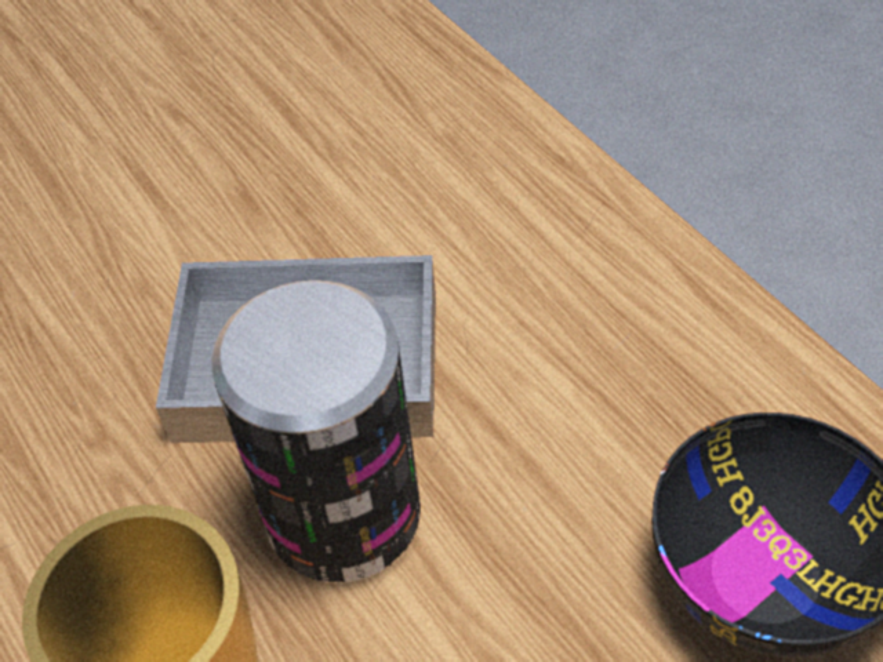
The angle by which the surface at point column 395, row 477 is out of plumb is 0 degrees.
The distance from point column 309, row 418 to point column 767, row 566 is 20.7 centimetres.
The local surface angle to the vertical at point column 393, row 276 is 0 degrees.
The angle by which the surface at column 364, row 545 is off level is 90 degrees.
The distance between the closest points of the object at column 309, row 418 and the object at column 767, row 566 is 9.4 centimetres.
